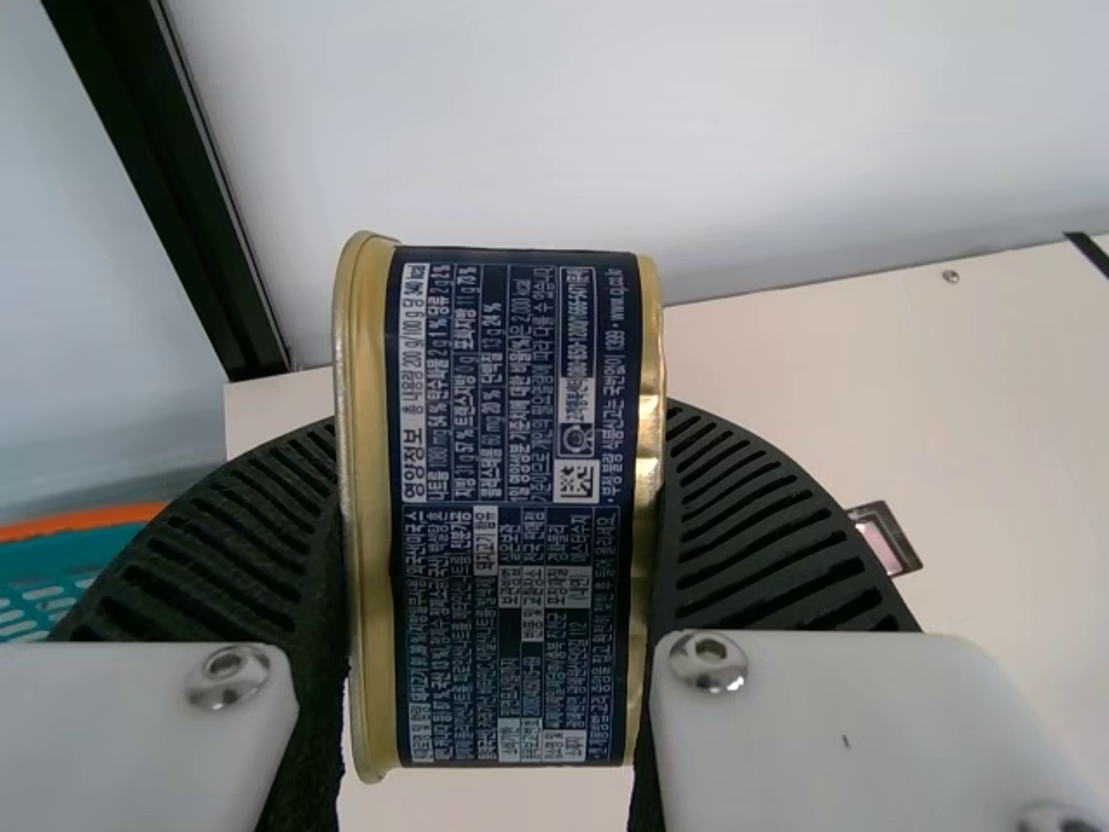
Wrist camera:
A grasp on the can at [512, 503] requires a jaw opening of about 4.7 cm.
